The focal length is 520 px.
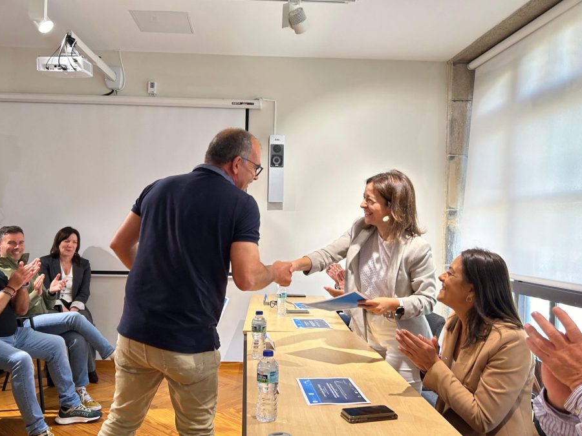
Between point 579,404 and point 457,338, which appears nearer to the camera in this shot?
point 579,404

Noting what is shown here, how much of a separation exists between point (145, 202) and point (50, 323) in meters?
2.63

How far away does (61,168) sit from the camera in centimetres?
527

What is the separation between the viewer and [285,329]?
2.96 metres

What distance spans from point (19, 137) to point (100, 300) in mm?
1875

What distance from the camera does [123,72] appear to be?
17.5 feet

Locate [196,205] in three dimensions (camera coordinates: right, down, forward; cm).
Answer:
(-34, -4, 187)

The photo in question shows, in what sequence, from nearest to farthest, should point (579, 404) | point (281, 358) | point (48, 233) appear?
point (579, 404)
point (281, 358)
point (48, 233)

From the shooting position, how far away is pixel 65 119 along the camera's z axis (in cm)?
528

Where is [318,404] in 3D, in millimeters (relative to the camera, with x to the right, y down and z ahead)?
(87, 594, 1661)

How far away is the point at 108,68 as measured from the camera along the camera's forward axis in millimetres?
5086

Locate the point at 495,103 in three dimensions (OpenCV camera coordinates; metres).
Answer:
(1.86, -1.05, 4.83)

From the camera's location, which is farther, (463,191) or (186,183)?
(463,191)

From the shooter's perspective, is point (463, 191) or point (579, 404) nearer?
point (579, 404)

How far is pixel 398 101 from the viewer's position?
552 centimetres

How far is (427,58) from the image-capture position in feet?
17.9

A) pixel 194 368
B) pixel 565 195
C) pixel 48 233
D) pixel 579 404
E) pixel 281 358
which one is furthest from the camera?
pixel 48 233

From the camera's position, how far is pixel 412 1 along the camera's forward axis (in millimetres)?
4047

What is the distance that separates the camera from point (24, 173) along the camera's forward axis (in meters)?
5.25

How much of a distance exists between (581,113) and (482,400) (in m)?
2.58

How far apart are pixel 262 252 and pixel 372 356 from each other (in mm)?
3219

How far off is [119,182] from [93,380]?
197 cm

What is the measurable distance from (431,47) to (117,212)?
3.55 m
